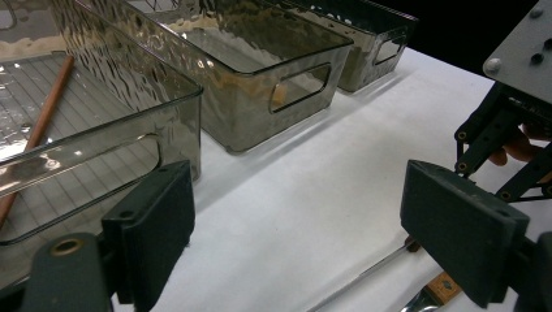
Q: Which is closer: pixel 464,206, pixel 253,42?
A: The closer one is pixel 464,206.
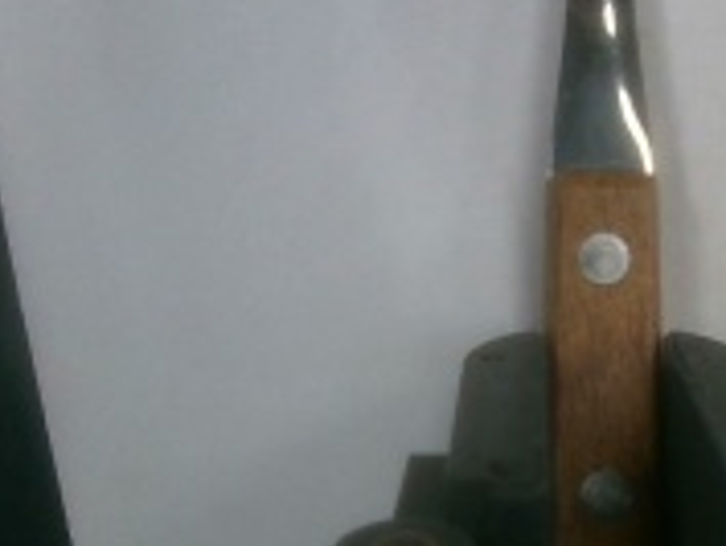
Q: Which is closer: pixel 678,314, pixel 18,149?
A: The closer one is pixel 678,314.
